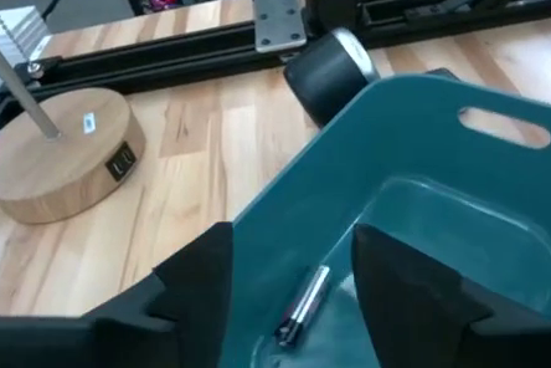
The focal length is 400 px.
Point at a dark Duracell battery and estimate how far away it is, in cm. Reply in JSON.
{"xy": [299, 315], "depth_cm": 21.9}
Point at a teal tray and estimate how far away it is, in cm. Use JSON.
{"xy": [525, 215], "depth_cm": 23.4}
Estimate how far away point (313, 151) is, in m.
0.21
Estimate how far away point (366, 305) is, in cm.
9.3
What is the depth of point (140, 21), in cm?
54.3
